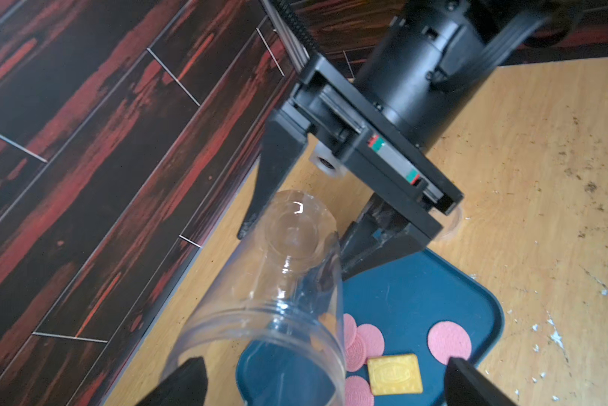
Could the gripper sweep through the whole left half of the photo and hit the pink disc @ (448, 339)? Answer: no
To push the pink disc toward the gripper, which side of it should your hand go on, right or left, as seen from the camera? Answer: right
